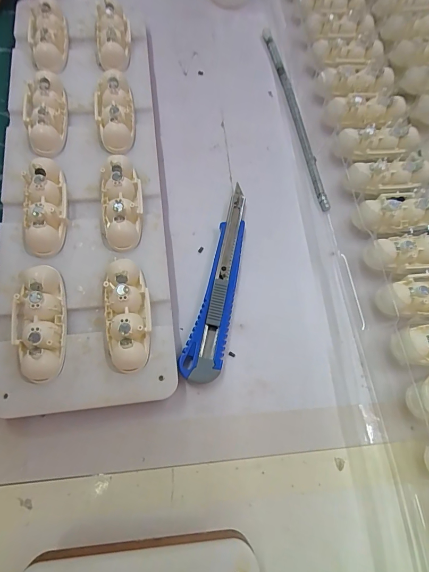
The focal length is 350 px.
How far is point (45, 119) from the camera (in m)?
0.225
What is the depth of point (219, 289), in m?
0.222
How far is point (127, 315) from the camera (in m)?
0.184
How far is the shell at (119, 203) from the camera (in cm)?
21.4
